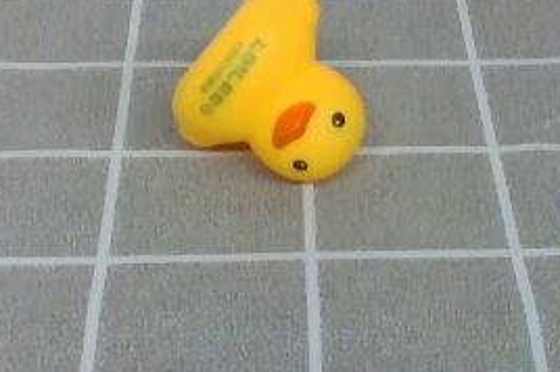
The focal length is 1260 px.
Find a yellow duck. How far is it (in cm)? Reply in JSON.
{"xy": [272, 90], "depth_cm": 30.0}
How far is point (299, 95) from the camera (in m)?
0.302
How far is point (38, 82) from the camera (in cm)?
35.2
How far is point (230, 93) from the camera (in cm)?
29.9
